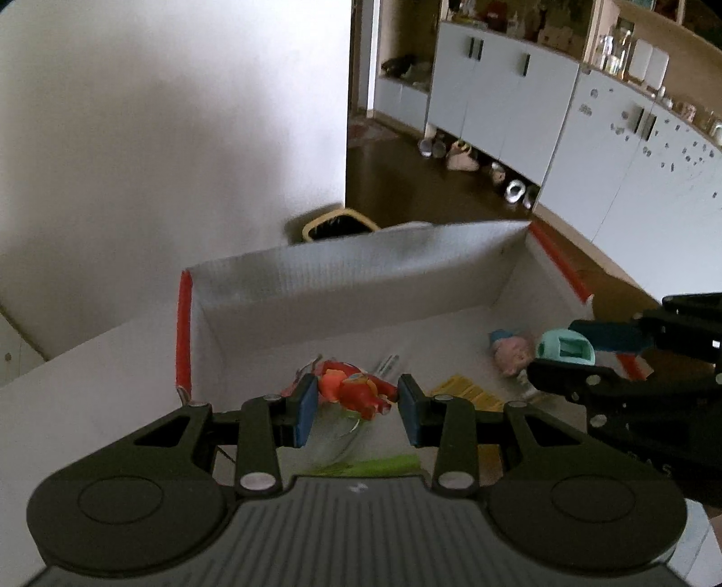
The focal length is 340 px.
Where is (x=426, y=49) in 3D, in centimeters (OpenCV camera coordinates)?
(52.5, -189.9, 201.4)

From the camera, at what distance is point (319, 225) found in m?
1.145

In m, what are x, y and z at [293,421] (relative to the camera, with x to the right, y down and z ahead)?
(-0.020, 0.037, 0.097)

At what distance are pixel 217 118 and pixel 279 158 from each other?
9.61 inches

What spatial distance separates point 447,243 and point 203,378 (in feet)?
0.639

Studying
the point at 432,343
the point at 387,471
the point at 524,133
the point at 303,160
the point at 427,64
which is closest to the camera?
the point at 387,471

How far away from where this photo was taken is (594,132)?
1.177 meters

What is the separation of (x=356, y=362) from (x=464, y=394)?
0.308 ft

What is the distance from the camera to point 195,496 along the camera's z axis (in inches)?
1.92

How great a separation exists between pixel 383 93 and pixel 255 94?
6.412 ft

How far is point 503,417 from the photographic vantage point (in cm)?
8.6

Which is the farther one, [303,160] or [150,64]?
[303,160]

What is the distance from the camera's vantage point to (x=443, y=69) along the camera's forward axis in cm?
173.6

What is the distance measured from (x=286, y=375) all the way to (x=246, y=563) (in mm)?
235

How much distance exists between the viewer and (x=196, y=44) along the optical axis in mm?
560

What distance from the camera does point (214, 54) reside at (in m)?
0.607

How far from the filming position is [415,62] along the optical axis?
6.925 ft

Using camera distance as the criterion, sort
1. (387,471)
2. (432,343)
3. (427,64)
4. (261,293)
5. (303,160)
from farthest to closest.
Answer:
(427,64) → (303,160) → (432,343) → (261,293) → (387,471)

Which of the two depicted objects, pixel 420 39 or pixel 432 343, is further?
pixel 420 39

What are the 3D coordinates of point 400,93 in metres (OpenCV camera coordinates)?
(0.318, -1.530, 2.162)

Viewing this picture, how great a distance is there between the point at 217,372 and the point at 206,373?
1.34 inches

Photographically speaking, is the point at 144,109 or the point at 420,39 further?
the point at 420,39

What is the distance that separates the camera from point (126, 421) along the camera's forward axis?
22.7 centimetres
